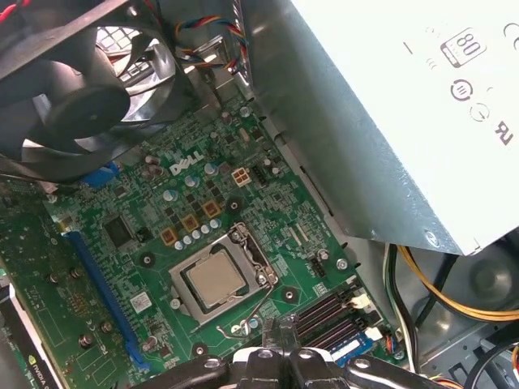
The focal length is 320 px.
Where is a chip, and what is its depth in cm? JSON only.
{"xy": [117, 231], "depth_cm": 23.7}
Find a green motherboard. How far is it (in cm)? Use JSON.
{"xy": [150, 271], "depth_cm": 23.5}
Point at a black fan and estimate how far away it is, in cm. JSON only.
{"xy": [67, 99], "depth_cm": 12.8}
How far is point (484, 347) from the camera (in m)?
0.22
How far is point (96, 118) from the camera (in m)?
0.15
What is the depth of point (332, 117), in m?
0.12
